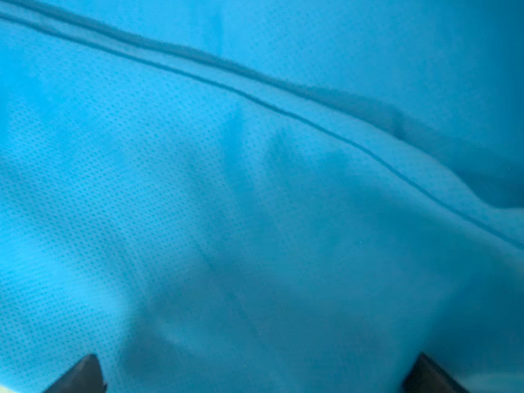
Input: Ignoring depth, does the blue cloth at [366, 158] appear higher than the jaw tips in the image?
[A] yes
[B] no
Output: A
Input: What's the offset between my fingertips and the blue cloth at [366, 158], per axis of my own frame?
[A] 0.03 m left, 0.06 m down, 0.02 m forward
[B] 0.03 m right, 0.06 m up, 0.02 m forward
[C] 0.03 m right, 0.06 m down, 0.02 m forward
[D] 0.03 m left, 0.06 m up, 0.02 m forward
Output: B
